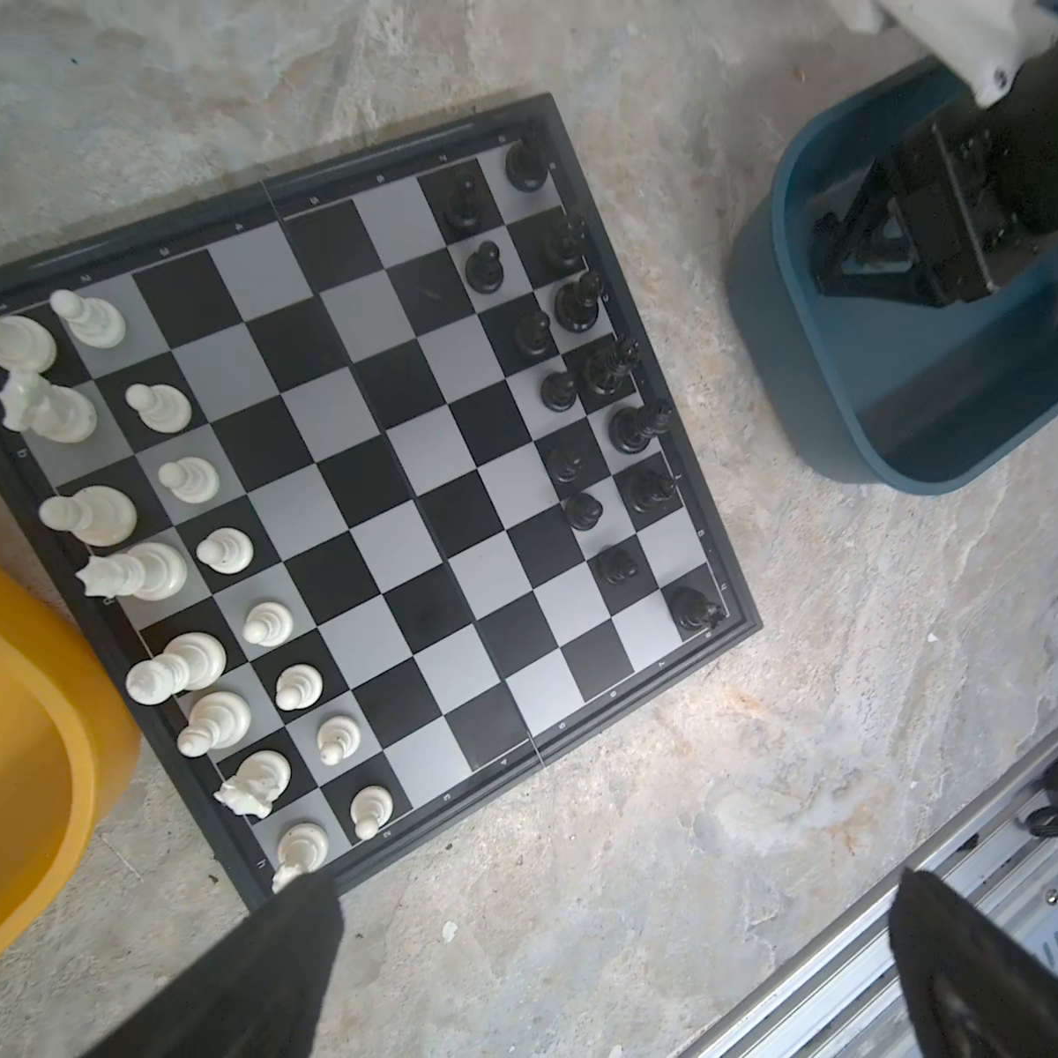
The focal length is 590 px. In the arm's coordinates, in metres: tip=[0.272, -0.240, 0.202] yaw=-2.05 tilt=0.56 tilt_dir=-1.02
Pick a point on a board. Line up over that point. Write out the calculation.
Board: pixel (376, 431)
Where the gripper would land: (486, 692)
Error right in the picture ≈ -0.043 m
Error up in the picture ≈ 0.103 m
Picture right, in the arm's axes = (cos(yaw), sin(yaw)) = (cos(-2.05), sin(-2.05)) = (-0.461, -0.887)
Picture up, in the arm's axes = (-sin(yaw), cos(yaw)) = (0.887, -0.461)
Move = error right × picture right + error up × picture up = -0.043 × (-0.461, -0.887) + 0.103 × (0.887, -0.461) = (0.111, -0.009) m
Target = tip + move = (0.272, -0.240) + (0.111, -0.009) = (0.383, -0.249) m
Length of the move = √(0.111² + (-0.009)²) = 0.111 m
Lined up to begin with (within 0.02 m)? 0.111 ≥ 0.02, so no
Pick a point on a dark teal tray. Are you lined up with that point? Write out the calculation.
Dark teal tray: pixel (905, 391)
Where the gripper would land: (486, 692)
Error right in the picture ≈ 0.243 m
Error up in the picture ≈ 0.146 m
Picture right, in the arm's axes = (cos(yaw), sin(yaw)) = (cos(-2.05), sin(-2.05)) = (-0.461, -0.887)
Picture up, in the arm's axes = (-sin(yaw), cos(yaw)) = (0.887, -0.461)
Move = error right × picture right + error up × picture up = 0.243 × (-0.461, -0.887) + 0.146 × (0.887, -0.461) = (0.017, -0.283) m
Target = tip + move = (0.272, -0.240) + (0.017, -0.283) = (0.289, -0.523) m
Length of the move = √(0.017² + (-0.283)²) = 0.284 m
Lined up (within 0.02 m)? 0.284 ≥ 0.02, so no
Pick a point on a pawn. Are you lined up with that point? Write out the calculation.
Pawn: pixel (94, 321)
Where the gripper would land: (486, 692)
Error right in the picture ≈ -0.133 m
Error up in the picture ≈ 0.130 m
Picture right, in the arm's axes = (cos(yaw), sin(yaw)) = (cos(-2.05), sin(-2.05)) = (-0.461, -0.887)
Picture up, in the arm's axes = (-sin(yaw), cos(yaw)) = (0.887, -0.461)
Move = error right × picture right + error up × picture up = -0.133 × (-0.461, -0.887) + 0.130 × (0.887, -0.461) = (0.177, 0.058) m
Target = tip + move = (0.272, -0.240) + (0.177, 0.058) = (0.449, -0.182) m
Length of the move = √(0.177² + 0.058²) = 0.186 m
Lined up (within 0.02 m)? 0.186 ≥ 0.02, so no
